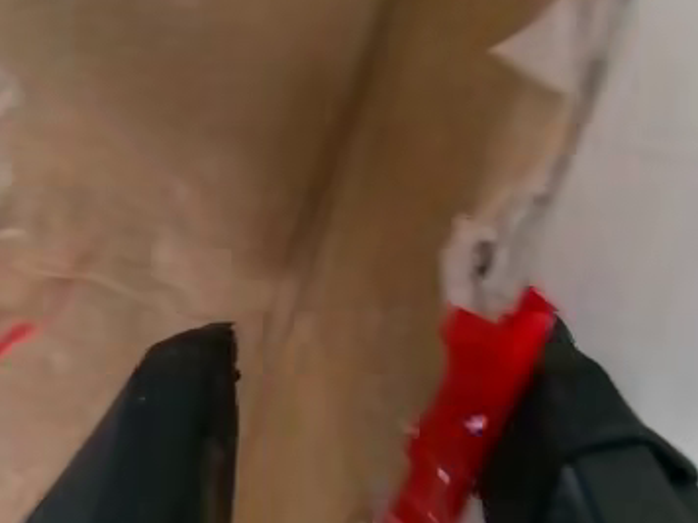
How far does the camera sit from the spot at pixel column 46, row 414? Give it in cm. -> Approx. 10cm.
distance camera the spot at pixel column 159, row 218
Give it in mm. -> Approx. 97mm.
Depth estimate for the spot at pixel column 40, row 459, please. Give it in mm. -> Approx. 105mm.
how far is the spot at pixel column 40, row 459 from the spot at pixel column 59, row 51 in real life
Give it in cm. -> Approx. 6cm.
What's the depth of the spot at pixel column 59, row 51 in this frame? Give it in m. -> Approx. 0.07m.
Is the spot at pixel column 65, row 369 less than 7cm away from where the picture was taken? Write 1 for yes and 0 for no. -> 0
